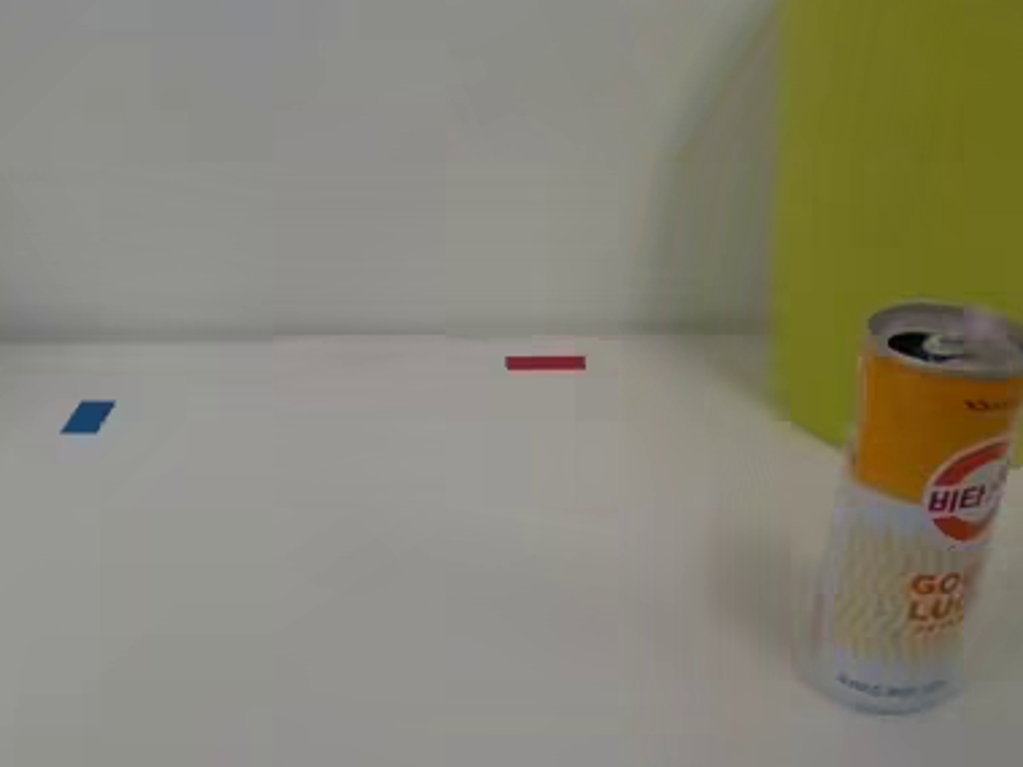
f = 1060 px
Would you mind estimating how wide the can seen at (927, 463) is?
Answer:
4.7 centimeters
